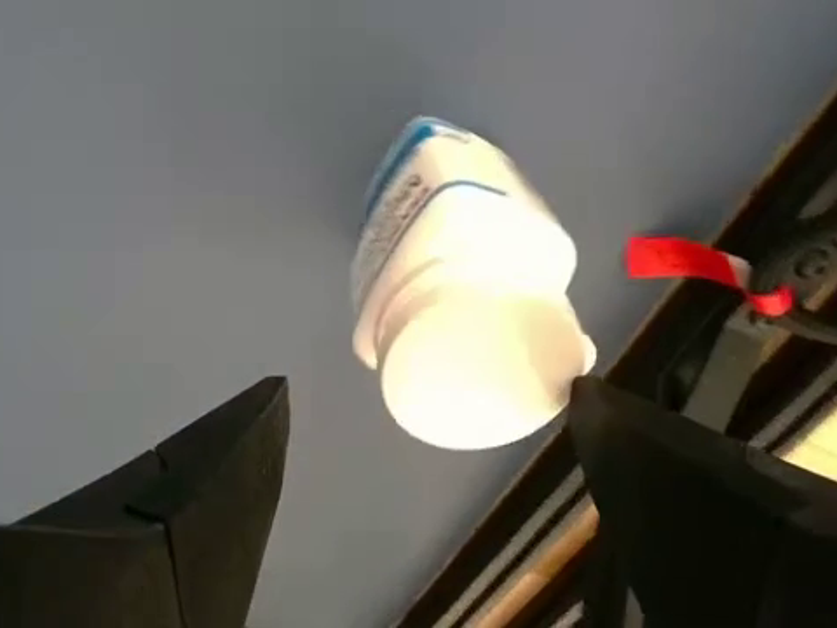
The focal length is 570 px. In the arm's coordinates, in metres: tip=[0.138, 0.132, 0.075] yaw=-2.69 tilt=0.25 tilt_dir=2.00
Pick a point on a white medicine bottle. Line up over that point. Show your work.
White medicine bottle: at (459, 332)
Where the gripper would land: (443, 407)
Offset right in the image ≈ 0.002 m
Offset up in the image ≈ 0.015 m
Image right, in the arm's axes = (cos(yaw), sin(yaw)) = (cos(-2.69), sin(-2.69)) = (-0.900, -0.436)
Image up, in the arm's axes = (-sin(yaw), cos(yaw)) = (0.436, -0.900)
Move = offset right · image right + offset up · image up = 0.002 · (-0.900, -0.436) + 0.015 · (0.436, -0.900) = (0.005, -0.014) m
Target = tip + move = (0.138, 0.132) + (0.005, -0.014) = (0.143, 0.118) m
Distance to move = √(0.005² + (-0.014)²) = 0.015 m
Lined up before the move (within 0.02 m)? 0.015 < 0.02, so yes
